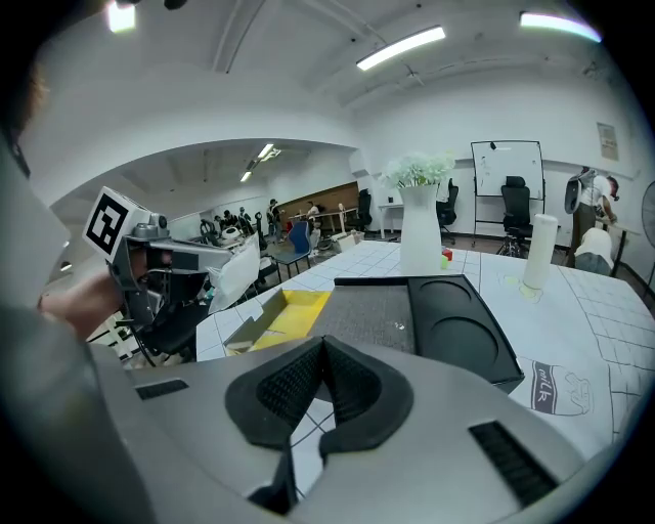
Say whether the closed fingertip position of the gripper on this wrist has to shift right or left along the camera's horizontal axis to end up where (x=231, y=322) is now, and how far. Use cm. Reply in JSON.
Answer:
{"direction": "left", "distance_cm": 24.9}

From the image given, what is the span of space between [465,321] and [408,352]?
0.08 meters

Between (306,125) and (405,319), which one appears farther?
(306,125)

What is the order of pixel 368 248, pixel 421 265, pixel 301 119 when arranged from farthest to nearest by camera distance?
pixel 301 119
pixel 368 248
pixel 421 265

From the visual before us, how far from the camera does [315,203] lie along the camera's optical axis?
4.61m

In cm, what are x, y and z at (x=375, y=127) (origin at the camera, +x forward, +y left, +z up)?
(277.6, -108.1, 295.2)

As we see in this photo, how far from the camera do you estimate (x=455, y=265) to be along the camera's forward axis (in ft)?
1.31

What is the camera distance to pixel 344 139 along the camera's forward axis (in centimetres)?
288.3

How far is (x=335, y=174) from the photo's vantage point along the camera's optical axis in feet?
12.75

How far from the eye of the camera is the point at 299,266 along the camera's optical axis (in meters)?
2.66

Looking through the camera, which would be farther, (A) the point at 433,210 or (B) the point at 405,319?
(A) the point at 433,210

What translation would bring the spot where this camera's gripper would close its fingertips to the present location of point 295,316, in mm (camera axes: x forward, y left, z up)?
(237, 67, -83)

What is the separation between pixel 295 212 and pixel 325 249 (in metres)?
2.32

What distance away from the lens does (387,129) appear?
261.8 cm

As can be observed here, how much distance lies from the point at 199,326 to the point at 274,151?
4785 mm

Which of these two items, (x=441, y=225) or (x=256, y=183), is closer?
(x=441, y=225)

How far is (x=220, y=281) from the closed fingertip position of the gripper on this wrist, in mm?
130

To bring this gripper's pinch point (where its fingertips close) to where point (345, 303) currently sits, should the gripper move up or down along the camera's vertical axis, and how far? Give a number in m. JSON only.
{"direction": "down", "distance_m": 0.026}

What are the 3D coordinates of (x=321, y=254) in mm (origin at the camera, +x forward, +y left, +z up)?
(3199, 106, 90)

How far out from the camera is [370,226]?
376.8 centimetres

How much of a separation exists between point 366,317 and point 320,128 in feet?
11.30

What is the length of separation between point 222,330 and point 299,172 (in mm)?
5170

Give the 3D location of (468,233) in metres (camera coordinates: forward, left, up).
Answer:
(2.293, -2.656, 0.466)

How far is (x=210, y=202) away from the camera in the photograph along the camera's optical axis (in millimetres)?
4055

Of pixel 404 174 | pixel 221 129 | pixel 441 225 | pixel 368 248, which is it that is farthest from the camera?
pixel 441 225

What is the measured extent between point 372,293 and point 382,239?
10.473ft

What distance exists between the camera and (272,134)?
6.387ft
